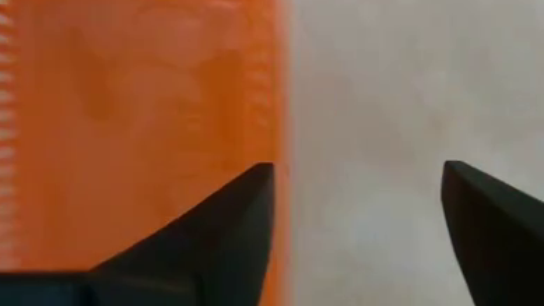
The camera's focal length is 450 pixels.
How close are the fingertips to the tilted orange basket @ x=74, y=84, distance-wise in m? Answer: Approx. 0.125 m
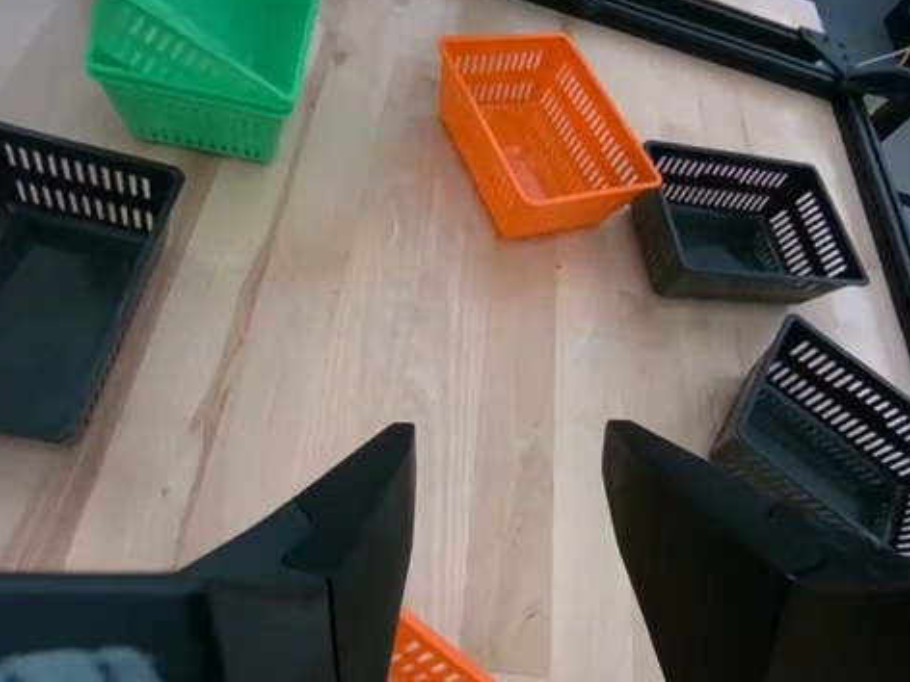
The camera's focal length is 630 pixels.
How close are the fingertips to the corner shows @ x=436, y=652, distance-wise in m? Answer: Approx. 0.187 m
